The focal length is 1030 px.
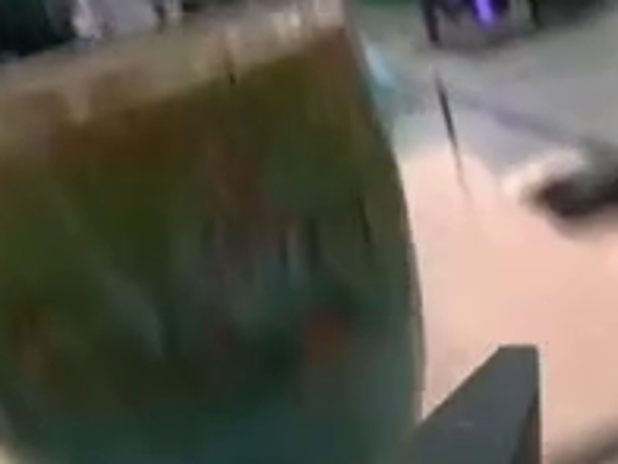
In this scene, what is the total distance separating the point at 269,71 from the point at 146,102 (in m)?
0.021

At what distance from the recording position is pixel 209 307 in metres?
0.189

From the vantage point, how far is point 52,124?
0.179m

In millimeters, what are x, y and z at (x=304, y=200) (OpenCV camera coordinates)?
(0, -6, 192)

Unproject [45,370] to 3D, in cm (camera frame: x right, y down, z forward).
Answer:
(-4.3, 2.4, 19.1)

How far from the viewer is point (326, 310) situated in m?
0.199

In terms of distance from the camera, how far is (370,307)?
8.11 inches

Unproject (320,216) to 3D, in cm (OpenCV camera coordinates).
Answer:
(0.3, -0.3, 19.4)

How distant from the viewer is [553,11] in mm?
5312

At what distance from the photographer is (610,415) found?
0.820 feet

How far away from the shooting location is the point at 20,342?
7.46 inches

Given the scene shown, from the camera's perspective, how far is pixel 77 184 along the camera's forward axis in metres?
0.181

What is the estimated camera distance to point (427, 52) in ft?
18.443
